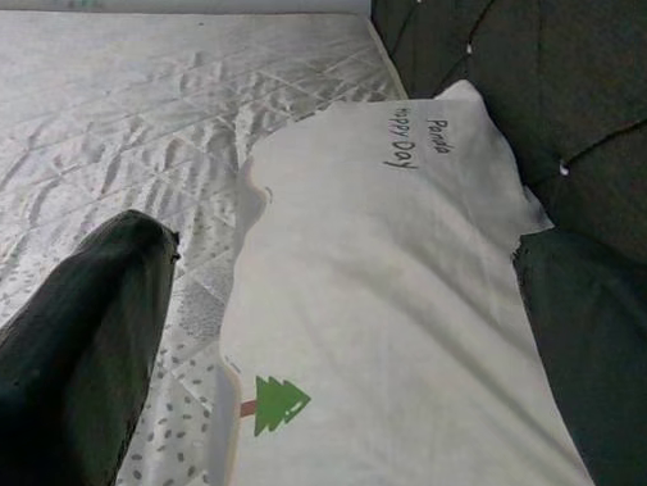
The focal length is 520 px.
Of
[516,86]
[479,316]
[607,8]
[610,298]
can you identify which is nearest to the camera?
[610,298]

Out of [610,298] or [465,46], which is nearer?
[610,298]

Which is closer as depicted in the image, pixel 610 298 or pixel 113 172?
pixel 610 298

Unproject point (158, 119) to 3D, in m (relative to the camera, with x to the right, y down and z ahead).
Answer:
(-0.287, -0.213, 0.893)

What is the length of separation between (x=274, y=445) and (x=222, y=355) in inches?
4.56

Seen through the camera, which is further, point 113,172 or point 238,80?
point 238,80

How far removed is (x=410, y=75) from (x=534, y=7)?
44.8 centimetres

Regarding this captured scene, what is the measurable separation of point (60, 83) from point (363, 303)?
34.19 inches

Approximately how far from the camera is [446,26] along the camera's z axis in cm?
76.5

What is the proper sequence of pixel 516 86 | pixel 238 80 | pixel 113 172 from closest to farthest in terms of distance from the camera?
pixel 516 86 → pixel 113 172 → pixel 238 80

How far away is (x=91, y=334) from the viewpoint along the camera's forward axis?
64 millimetres

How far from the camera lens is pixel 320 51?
114.5 centimetres

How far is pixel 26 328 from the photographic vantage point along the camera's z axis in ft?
0.204

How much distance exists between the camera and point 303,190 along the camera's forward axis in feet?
1.645

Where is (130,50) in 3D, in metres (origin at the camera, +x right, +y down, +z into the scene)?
(-0.421, -0.418, 1.109)

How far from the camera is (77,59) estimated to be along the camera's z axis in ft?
3.489

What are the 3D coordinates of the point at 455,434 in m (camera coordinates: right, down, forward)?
(0.078, 0.112, 0.317)

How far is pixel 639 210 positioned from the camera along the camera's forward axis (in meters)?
0.393

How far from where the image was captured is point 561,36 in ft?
1.583

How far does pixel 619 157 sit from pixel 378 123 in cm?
25.0

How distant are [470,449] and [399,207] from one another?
0.204 m

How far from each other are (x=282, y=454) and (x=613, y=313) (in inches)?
11.91

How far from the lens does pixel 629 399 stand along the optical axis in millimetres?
73
